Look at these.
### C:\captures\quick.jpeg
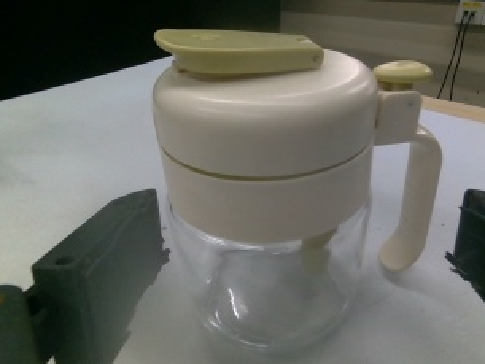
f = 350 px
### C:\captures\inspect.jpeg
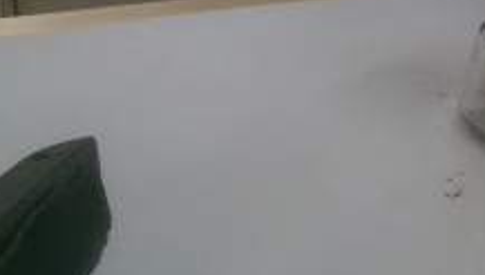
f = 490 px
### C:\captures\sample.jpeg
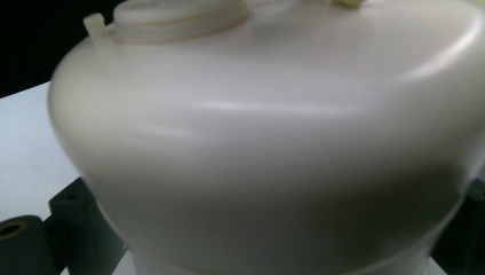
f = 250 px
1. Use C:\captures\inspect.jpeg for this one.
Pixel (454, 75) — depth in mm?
404
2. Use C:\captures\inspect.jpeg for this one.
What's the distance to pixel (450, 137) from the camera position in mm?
314
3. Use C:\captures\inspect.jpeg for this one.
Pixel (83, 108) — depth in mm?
305
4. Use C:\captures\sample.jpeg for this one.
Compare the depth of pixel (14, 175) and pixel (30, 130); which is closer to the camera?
pixel (14, 175)
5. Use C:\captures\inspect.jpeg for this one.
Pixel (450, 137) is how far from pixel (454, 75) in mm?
114
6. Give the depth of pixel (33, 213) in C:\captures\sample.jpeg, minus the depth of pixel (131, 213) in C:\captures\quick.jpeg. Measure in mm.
92
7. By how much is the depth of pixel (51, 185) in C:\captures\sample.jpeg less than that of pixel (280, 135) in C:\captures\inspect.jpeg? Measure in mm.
114
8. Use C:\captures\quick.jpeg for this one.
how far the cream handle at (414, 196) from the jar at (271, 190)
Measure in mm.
86
